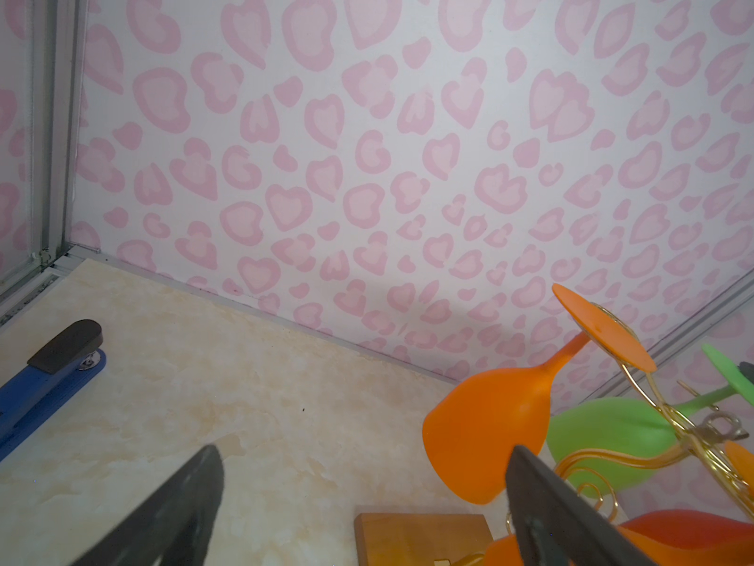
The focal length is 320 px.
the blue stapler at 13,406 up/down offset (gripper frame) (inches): down by 5
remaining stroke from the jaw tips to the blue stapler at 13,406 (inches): 5
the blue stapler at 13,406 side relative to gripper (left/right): left
